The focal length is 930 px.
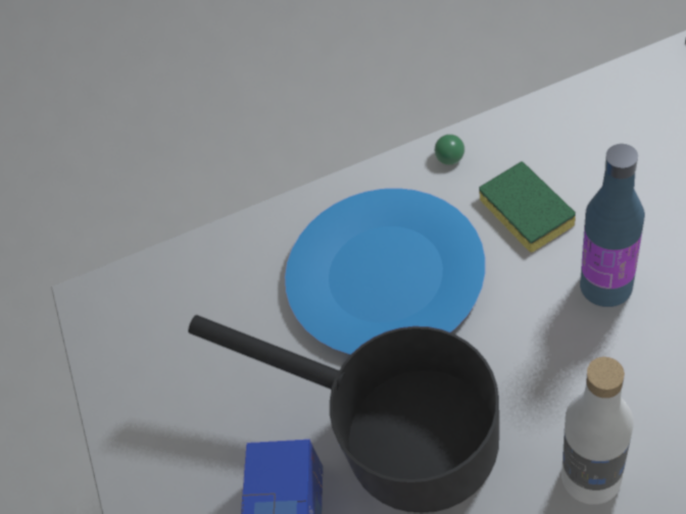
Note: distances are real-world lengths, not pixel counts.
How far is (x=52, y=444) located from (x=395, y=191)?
4.180ft

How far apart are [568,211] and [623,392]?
23.1 cm

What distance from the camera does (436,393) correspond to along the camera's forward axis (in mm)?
1020

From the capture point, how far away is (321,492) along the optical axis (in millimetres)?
975

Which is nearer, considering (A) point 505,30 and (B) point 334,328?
(B) point 334,328

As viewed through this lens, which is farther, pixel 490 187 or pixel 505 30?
pixel 505 30

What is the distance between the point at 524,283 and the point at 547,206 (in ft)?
0.328

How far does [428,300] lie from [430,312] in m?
0.020

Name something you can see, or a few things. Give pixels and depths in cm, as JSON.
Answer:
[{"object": "bottle", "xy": [613, 232], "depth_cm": 93.4}, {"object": "ball", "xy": [449, 149], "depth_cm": 117.3}, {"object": "plate", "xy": [384, 267], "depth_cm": 112.6}]

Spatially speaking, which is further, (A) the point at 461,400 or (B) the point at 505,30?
(B) the point at 505,30

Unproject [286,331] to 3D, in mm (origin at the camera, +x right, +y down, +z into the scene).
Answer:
(-67, 89, 1102)

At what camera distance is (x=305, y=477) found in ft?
3.001

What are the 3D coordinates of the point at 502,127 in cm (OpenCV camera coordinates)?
(21.2, -17.1, 122.4)

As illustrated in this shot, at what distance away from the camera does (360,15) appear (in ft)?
8.960

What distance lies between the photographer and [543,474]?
95.2 centimetres

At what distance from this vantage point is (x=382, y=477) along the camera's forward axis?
34.67 inches

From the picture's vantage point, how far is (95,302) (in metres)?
1.175

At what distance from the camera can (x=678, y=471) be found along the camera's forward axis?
93.0 centimetres
